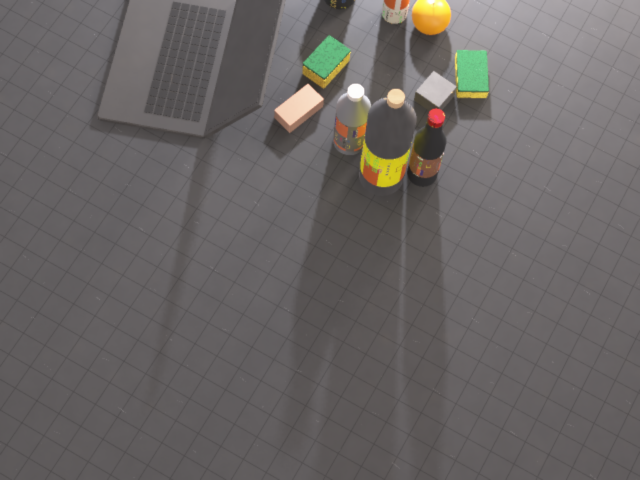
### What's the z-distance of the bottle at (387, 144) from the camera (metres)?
2.33 m

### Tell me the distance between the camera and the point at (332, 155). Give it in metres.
2.55 m

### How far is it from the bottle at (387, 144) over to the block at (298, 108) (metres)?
0.30 m

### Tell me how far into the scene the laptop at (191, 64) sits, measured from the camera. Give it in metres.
2.61 m

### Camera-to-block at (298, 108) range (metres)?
2.56 m

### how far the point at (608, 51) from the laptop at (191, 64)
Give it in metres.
0.86 m

